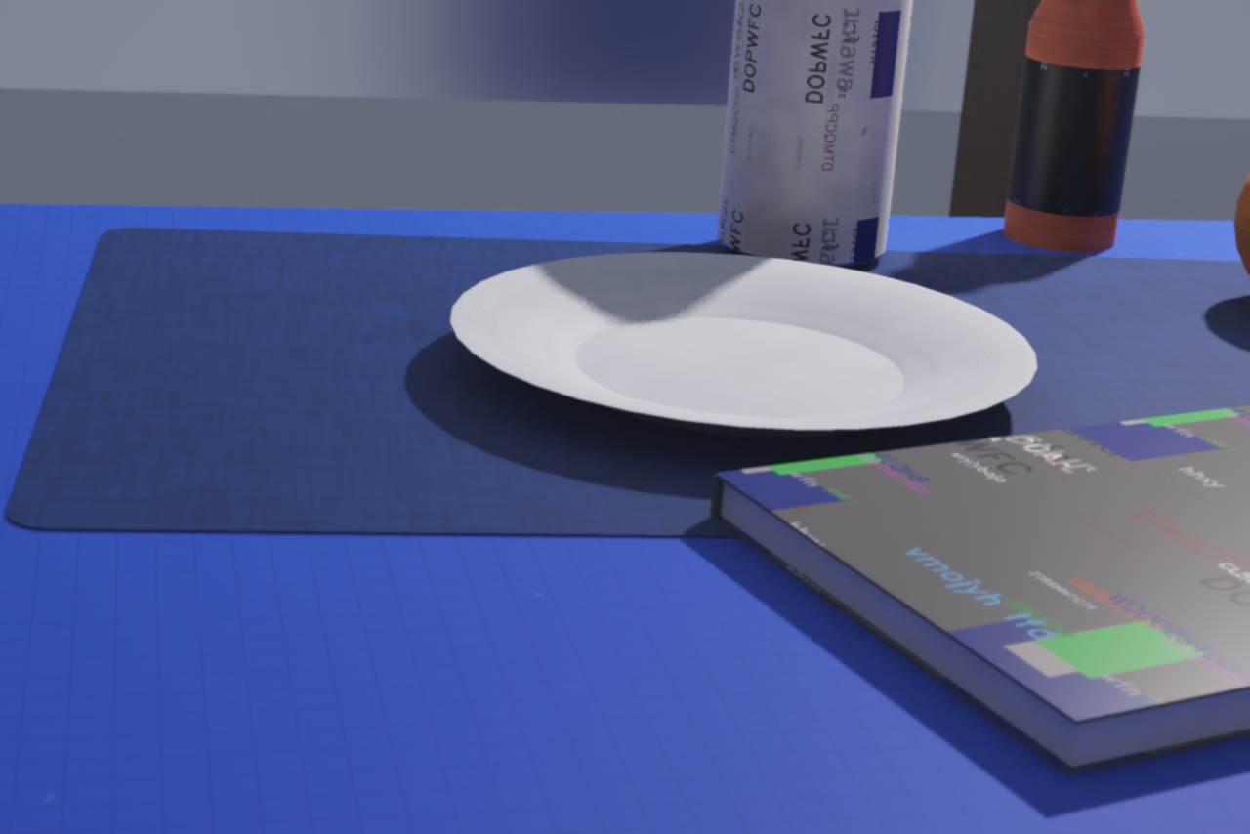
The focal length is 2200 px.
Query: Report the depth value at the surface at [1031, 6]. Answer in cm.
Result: I'd say 375.6cm.
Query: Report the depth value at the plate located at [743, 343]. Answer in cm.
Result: I'd say 73.1cm.
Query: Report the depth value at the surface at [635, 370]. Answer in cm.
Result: I'd say 69.6cm.
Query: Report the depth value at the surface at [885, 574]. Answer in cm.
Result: I'd say 53.0cm.
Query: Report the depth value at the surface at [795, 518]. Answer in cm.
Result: I'd say 56.1cm.
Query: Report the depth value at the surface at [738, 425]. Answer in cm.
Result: I'd say 61.6cm.
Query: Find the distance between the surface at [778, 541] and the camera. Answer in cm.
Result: It's 56.6cm away.
